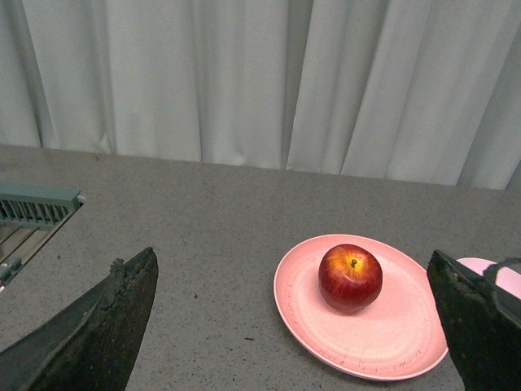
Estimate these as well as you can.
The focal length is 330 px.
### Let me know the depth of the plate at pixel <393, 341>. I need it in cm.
39.1

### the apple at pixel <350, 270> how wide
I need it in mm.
77

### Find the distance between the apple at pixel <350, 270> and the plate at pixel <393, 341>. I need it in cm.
10.0

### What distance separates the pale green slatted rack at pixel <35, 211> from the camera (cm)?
64.3

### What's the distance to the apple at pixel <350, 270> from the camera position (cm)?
39.4

